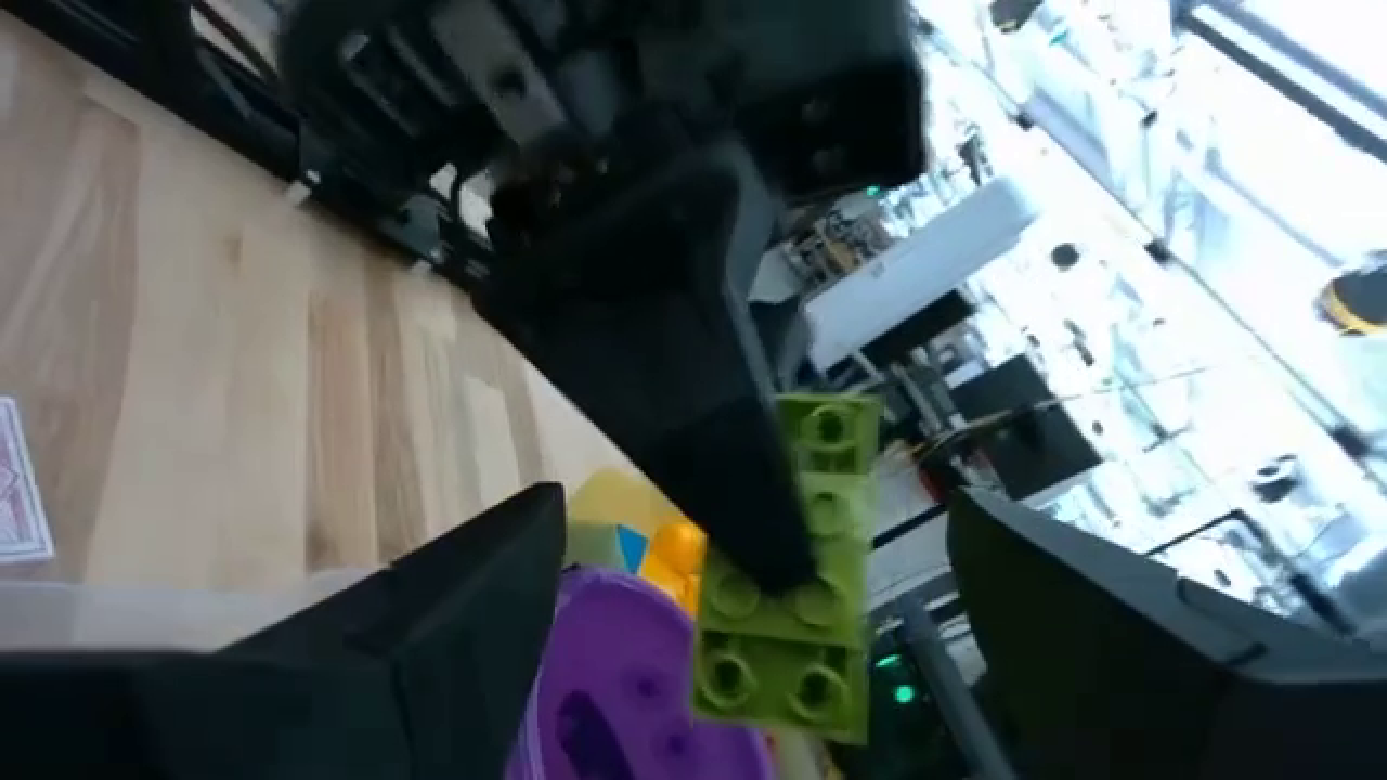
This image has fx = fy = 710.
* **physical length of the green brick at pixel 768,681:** 31 millimetres
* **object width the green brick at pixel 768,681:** 15 millimetres
